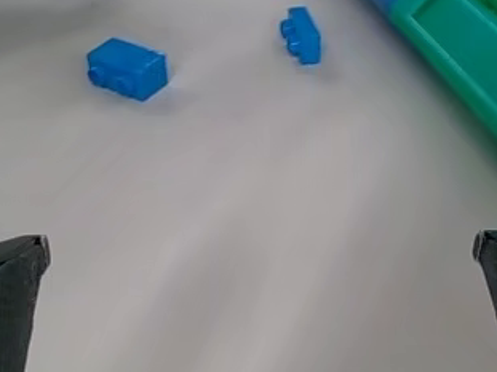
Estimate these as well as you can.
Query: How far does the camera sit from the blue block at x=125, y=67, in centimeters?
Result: about 27.4 cm
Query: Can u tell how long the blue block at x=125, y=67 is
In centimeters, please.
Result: about 3.6 cm
